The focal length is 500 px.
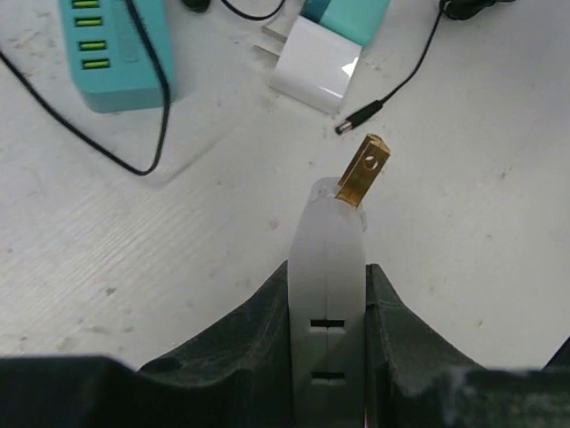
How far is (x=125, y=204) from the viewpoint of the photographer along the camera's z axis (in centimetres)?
28.3

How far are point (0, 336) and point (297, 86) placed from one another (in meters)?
0.201

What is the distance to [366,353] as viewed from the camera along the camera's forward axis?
0.079 m

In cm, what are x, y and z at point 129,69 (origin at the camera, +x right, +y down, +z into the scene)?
(-7.7, -7.3, 26.1)

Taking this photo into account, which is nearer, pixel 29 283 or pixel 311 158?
pixel 29 283

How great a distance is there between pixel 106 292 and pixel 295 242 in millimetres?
198

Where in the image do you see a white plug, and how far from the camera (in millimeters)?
(327, 267), 104 millimeters

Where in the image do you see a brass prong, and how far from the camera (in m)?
(364, 170), 0.125 m

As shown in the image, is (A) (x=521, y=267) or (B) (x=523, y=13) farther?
(B) (x=523, y=13)

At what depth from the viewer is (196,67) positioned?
0.298 m

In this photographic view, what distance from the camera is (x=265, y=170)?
29.9 centimetres

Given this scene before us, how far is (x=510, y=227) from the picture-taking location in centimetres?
32.5

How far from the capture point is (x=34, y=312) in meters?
0.270

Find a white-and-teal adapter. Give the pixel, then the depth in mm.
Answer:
[327, 38], 287 mm

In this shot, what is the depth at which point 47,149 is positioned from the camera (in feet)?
0.917

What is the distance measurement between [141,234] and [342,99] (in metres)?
0.135

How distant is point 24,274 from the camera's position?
0.271m

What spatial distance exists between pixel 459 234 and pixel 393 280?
0.056 metres

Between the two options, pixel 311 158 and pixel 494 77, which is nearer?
pixel 311 158

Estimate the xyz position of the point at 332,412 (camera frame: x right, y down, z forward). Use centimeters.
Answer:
(0.4, 1.8, 4.5)
